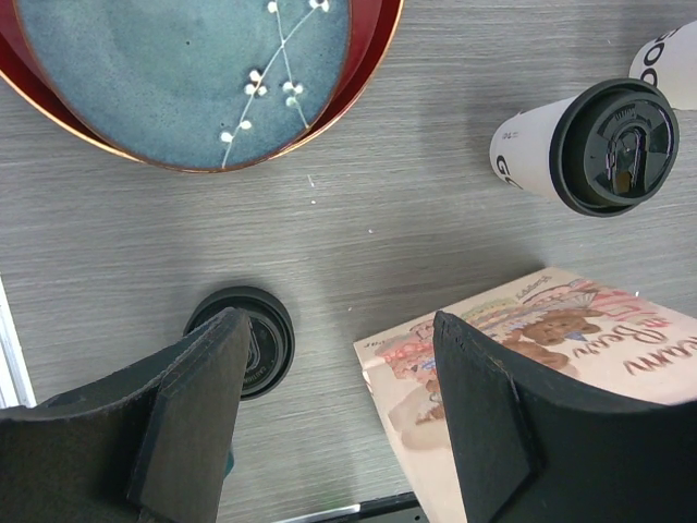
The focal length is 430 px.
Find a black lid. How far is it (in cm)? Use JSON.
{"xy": [618, 135], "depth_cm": 26.5}
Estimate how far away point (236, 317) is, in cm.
13.3
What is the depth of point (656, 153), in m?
0.275
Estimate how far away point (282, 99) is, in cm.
31.3
